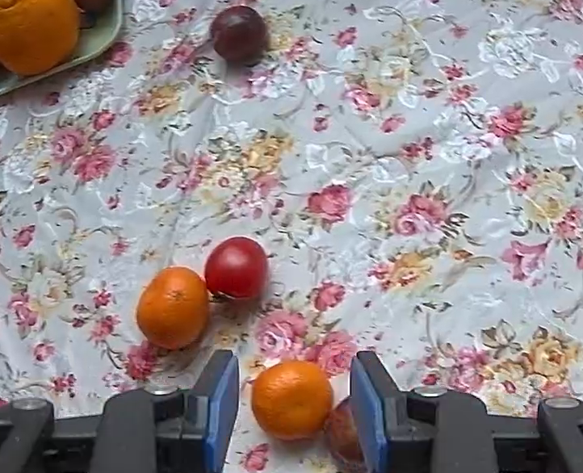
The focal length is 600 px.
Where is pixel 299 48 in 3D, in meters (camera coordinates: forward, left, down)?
(0.380, -0.005, -0.122)

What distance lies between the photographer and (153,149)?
374 mm

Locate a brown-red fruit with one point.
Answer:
[345,433]

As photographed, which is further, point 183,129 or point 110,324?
point 183,129

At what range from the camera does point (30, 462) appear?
2.89 inches

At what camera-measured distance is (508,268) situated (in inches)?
12.23

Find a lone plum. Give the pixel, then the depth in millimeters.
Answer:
[240,34], 365 millimeters

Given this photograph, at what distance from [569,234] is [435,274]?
0.261ft

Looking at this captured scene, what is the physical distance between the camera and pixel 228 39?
1.199 feet

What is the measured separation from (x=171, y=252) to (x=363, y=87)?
153 millimetres

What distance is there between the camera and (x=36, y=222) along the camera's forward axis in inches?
14.68

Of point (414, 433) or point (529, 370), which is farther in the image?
point (529, 370)

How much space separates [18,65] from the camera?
1.264 feet

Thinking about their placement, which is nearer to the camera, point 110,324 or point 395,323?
point 395,323

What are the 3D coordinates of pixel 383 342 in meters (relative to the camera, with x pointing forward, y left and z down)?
(0.310, -0.048, 0.056)

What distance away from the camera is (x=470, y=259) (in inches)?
12.44

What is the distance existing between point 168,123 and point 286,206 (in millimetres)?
99

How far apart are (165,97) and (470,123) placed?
7.63 inches

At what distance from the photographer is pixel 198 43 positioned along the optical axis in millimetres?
387
